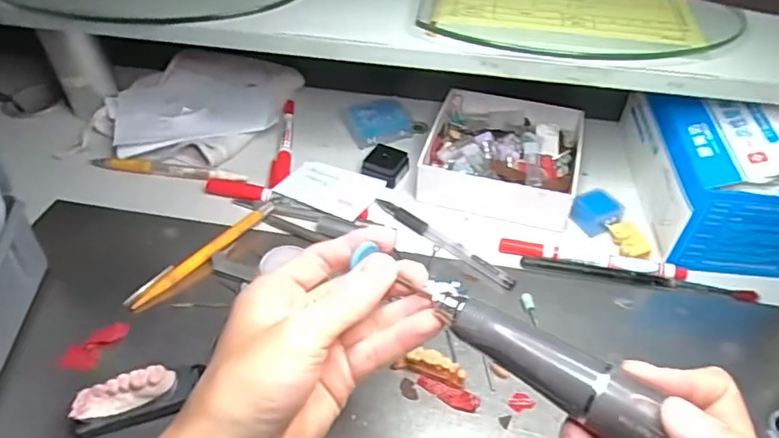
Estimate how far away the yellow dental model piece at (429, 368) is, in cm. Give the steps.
Opposite edges: (394, 363), (464, 385)
Actual size ≈ 4.6 cm
Apparent size = sqrt((464 - 394)^2 + (385 - 363)^2) = 73 px
Focal length ≈ 550 px
Depth = focal length * actual size / apparent size = 550 * 4.6 / 73 = 34.7 cm
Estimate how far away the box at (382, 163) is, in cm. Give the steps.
Opposite edges: (368, 154), (405, 174)
Actual size ≈ 3.8 cm
Apparent size = sqrt((405 - 368)^2 + (174 - 154)^2) = 42 px
Depth = focal length * actual size / apparent size = 550 * 3.8 / 42 = 49.8 cm
